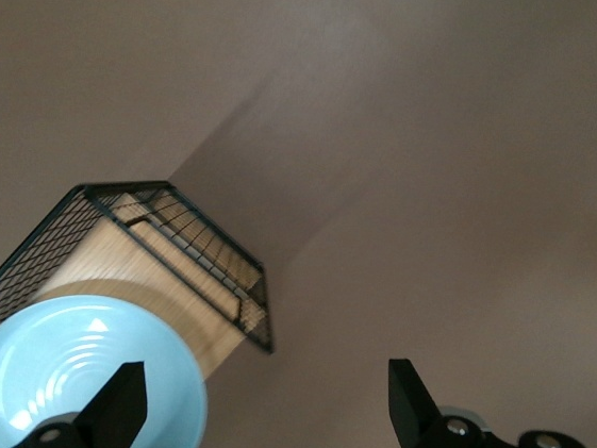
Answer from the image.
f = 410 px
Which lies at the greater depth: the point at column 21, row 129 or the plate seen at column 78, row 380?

the point at column 21, row 129

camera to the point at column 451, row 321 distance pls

21.5 inches

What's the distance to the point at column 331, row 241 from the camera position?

20.2 inches

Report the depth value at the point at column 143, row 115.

18.5 inches

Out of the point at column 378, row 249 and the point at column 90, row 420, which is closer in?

the point at column 90, row 420

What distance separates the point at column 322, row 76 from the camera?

19.1 inches

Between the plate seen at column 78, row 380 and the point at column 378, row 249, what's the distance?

13.8 inches

